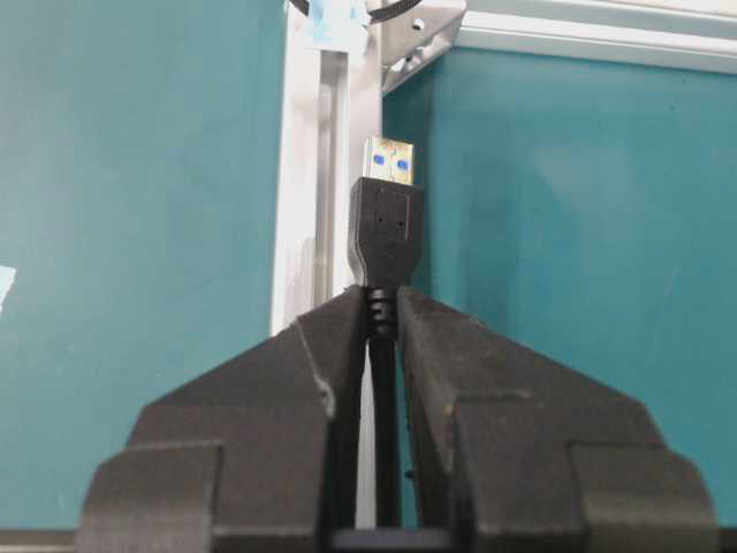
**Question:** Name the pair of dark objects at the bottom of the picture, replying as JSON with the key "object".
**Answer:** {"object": "gripper fingers"}

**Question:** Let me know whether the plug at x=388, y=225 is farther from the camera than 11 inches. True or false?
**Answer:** false

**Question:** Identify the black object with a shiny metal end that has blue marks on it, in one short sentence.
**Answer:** It is a USB plug on a black cable.

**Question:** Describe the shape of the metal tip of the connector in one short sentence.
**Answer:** The metal tip is rectangular.

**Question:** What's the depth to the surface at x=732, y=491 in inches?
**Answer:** roughly 8.8 inches

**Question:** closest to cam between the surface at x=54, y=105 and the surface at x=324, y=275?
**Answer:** the surface at x=324, y=275

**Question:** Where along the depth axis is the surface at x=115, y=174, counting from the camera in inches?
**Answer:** roughly 9.0 inches

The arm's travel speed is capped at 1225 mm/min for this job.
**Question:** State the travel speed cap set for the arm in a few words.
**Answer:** 1225 mm/min

